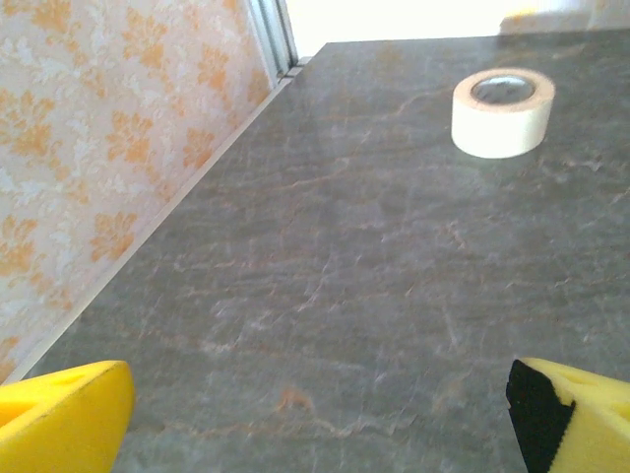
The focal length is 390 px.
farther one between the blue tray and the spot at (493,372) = can't see any blue tray
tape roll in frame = yes
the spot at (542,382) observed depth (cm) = 8
